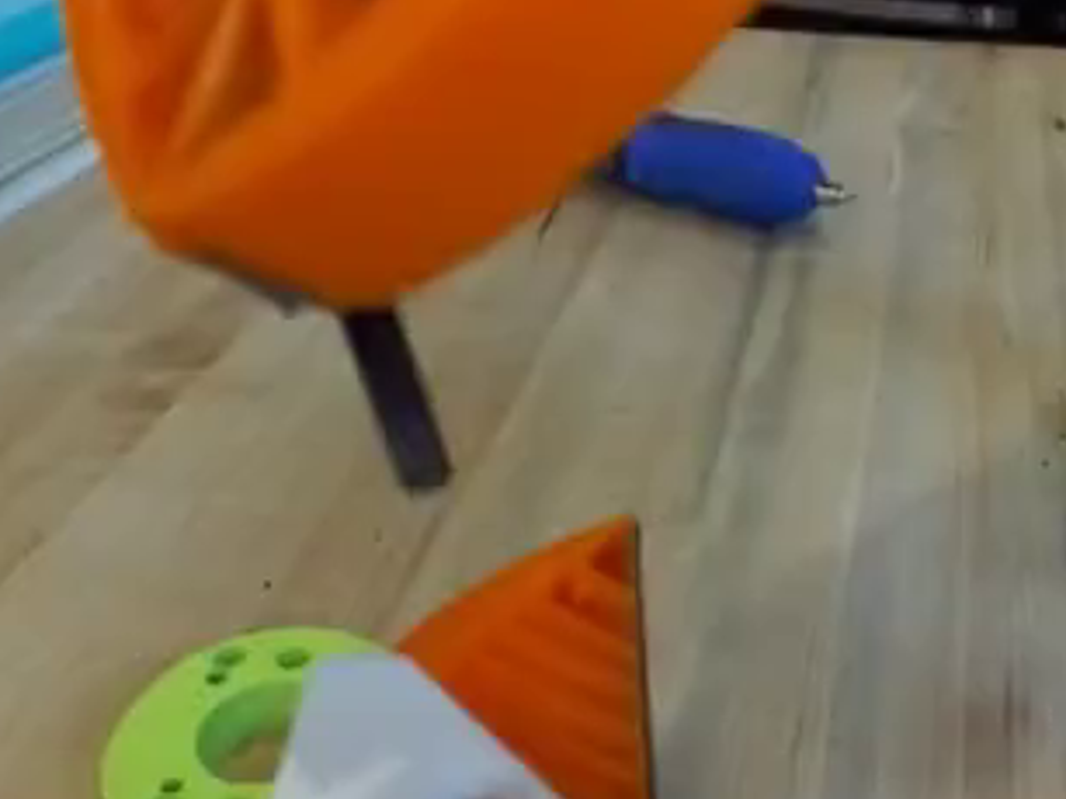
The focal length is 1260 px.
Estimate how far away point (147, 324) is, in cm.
57.8
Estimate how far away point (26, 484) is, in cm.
47.9
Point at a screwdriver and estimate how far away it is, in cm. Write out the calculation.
Pixel: (727, 171)
Edges: (718, 214), (741, 127)
Size in the image = sqrt((741 - 718)**2 + (214 - 127)**2) = 90 px
Actual size ~ 4.5 cm
Depth = focal length * actual size / size in the image = 1260 * 4.5 / 90 = 63.0 cm
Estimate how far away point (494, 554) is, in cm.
44.4
